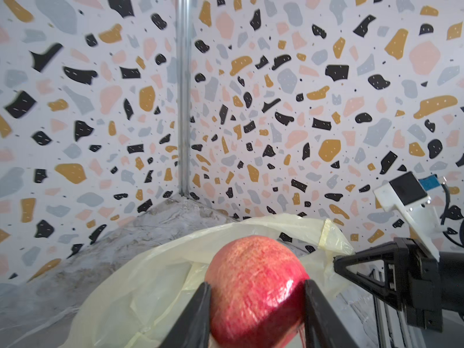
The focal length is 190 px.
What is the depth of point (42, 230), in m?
0.42
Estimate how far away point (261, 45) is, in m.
0.54
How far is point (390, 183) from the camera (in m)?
0.22
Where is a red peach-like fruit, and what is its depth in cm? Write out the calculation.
Pixel: (255, 271)
Opposite edges: (211, 291), (304, 291)
Apparent size = 304 − 211 = 93 px
Physical size ≈ 4.1 cm
Depth = focal length × physical size / apparent size = 190 × 4.1 / 93 = 8.4 cm
